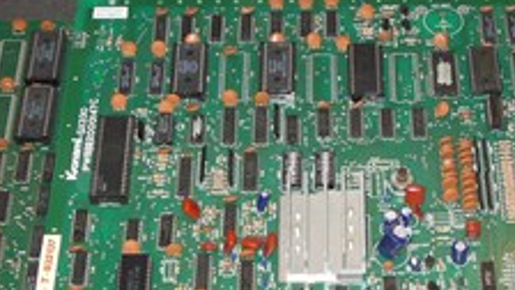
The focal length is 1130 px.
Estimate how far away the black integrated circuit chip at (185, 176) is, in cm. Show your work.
Endpoints: (184, 155), (184, 198)
Real size ≈ 2.5 cm
Size in the image = 198 - 155 = 43 px
Depth = focal length · real size / size in the image = 1130 · 2.5 / 43 = 65.7 cm
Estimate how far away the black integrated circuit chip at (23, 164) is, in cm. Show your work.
Endpoints: (24, 150), (20, 182)
Real size ≈ 1.9 cm
Size in the image = √((24 - 20)² + (182 - 150)²) = 32 px
Depth = focal length · real size / size in the image = 1130 · 1.9 / 32 = 67.1 cm
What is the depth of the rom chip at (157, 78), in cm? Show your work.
Endpoints: (158, 59), (156, 94)
Real size ≈ 2.2 cm
Size in the image = √((158 - 156)² + (94 - 59)²) = 35 px
Depth = focal length · real size / size in the image = 1130 · 2.2 / 35 = 71.0 cm
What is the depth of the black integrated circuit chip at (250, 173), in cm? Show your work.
Endpoints: (250, 150), (250, 191)
Real size ≈ 2.3 cm
Size in the image = 191 - 150 = 41 px
Depth = focal length · real size / size in the image = 1130 · 2.3 / 41 = 63.4 cm
